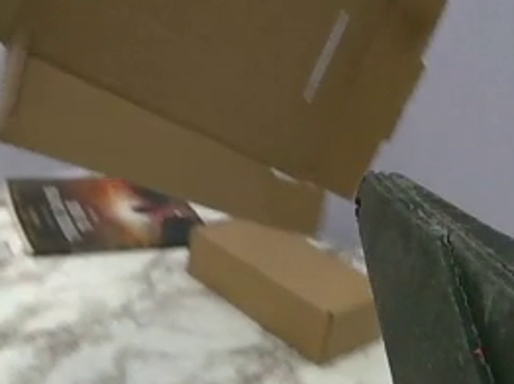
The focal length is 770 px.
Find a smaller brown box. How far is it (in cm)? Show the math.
Pixel: (314, 300)
Edge pixels: (205, 226), (370, 340)
Size in the image = √((370 - 205)² + (340 - 226)²) = 201 px
Real size ≈ 18.8 cm
Depth = focal length · real size / size in the image = 770 · 18.8 / 201 = 72.0 cm
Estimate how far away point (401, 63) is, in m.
0.424
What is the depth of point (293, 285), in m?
0.684
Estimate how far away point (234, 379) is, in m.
0.625
